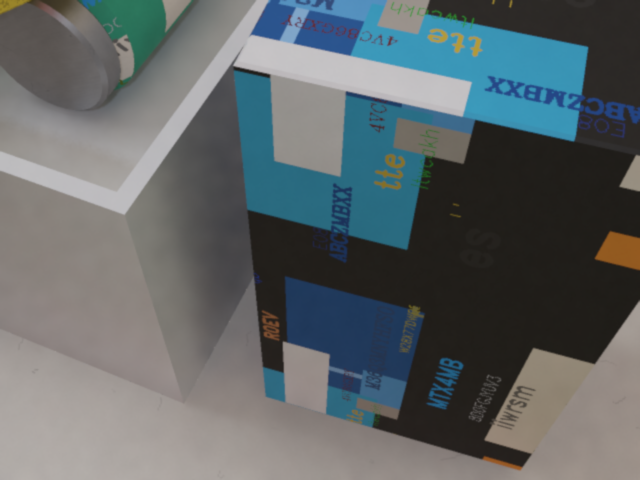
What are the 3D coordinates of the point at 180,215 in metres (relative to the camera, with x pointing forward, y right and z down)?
(0.230, -0.042, -0.007)

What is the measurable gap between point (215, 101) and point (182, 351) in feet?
0.309

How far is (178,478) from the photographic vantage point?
0.906ft

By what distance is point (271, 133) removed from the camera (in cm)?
17.1

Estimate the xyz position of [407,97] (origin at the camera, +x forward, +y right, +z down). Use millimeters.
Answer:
(152, 18, -29)

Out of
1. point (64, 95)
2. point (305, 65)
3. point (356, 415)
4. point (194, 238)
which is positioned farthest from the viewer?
point (64, 95)

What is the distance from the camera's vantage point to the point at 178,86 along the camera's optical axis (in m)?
0.389

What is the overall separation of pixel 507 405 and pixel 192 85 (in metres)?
0.235

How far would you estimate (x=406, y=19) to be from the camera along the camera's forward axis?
0.545 ft

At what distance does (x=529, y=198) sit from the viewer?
163 millimetres

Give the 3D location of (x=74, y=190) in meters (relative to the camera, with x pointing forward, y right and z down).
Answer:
(0.199, -0.064, -0.013)

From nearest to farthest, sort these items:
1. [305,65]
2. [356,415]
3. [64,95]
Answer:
[305,65]
[356,415]
[64,95]

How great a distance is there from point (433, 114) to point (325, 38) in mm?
30

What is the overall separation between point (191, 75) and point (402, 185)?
0.249m

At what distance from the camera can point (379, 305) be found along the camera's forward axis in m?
0.216

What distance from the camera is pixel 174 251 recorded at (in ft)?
0.769

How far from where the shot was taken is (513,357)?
0.217 metres

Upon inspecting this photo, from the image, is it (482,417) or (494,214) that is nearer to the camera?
(494,214)

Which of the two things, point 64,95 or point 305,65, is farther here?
point 64,95

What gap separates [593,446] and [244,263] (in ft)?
0.497

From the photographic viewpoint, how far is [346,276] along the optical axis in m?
0.209

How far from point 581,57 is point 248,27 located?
11.4 cm

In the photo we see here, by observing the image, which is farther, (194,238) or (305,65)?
(194,238)
